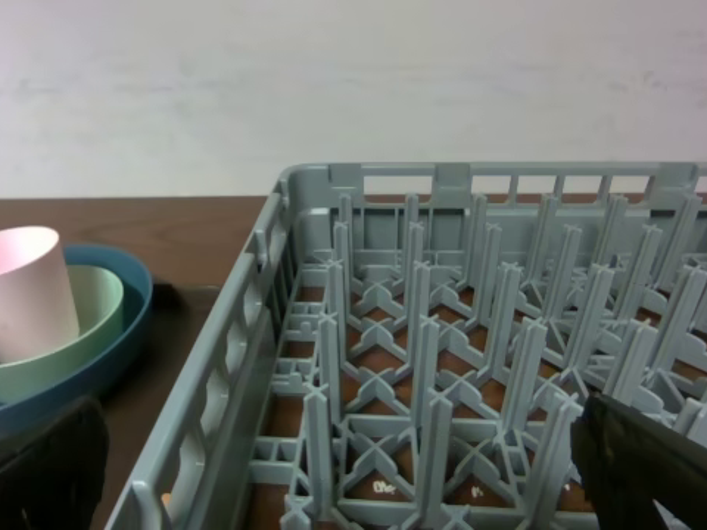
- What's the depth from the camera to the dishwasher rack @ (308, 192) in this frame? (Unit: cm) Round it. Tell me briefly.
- Approximately 43 cm.
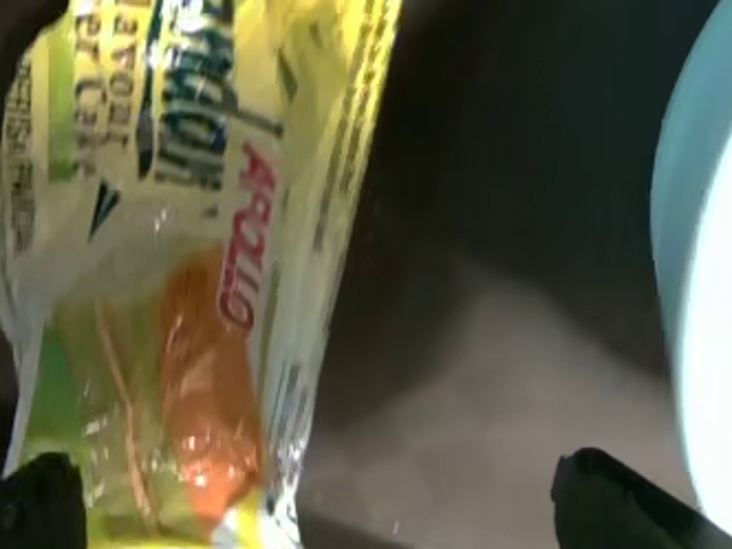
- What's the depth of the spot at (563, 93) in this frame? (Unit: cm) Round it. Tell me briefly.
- Approximately 11 cm.
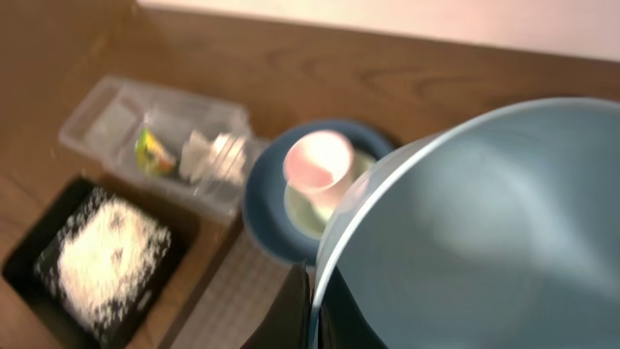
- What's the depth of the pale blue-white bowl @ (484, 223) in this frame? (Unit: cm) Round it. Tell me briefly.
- Approximately 12 cm.
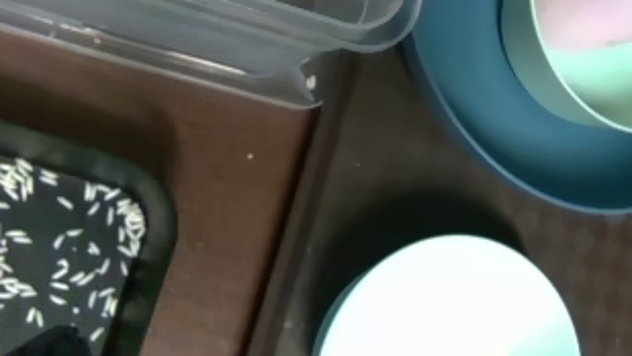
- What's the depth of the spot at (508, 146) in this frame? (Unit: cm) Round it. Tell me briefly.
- Approximately 33 cm.
